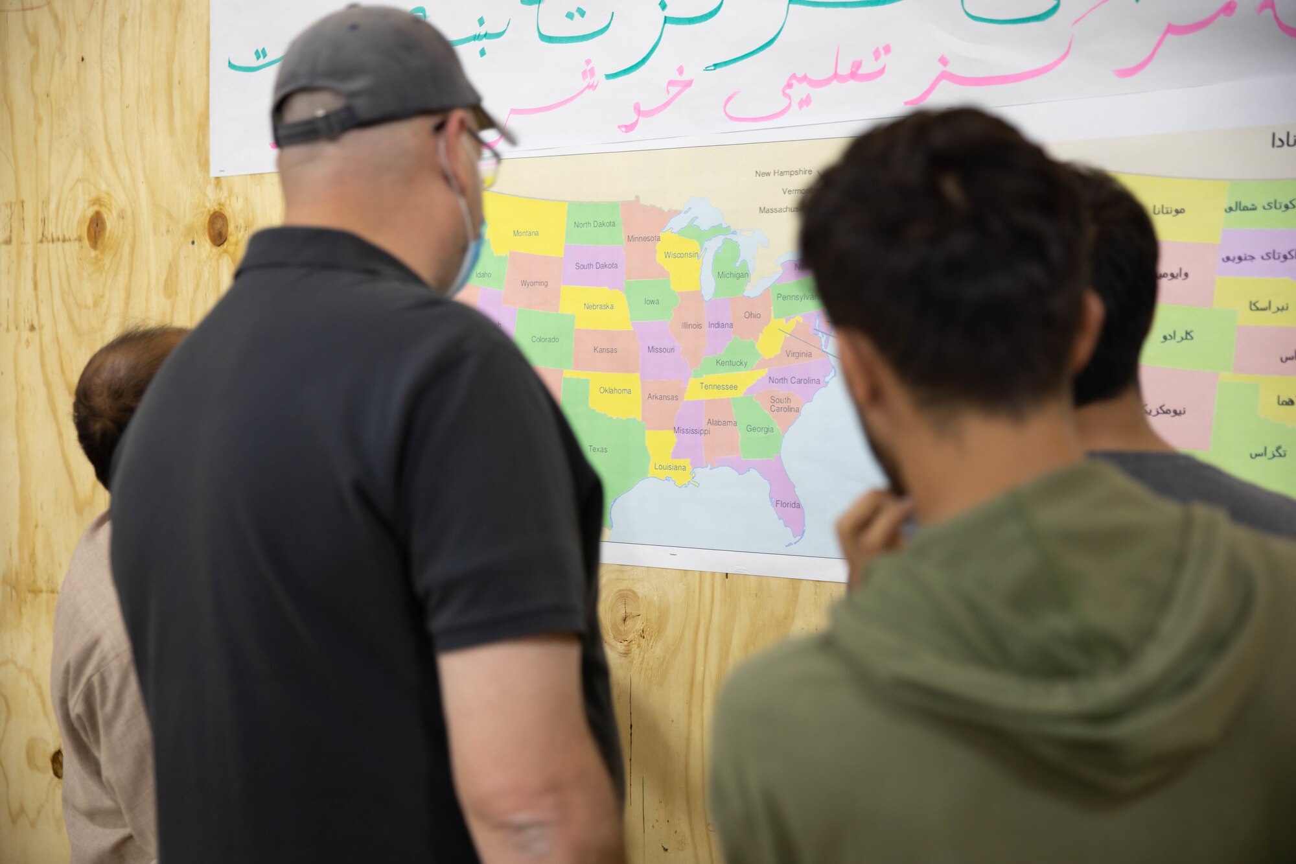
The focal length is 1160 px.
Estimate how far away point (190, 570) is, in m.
0.925
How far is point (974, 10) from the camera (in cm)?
151.3
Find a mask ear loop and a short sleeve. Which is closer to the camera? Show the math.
Mask ear loop: at (455, 190), depth ≈ 104.9 cm
Short sleeve: at (492, 505), depth ≈ 87.6 cm
Depths: 87.6 < 104.9
Answer: short sleeve
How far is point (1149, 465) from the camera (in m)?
0.977
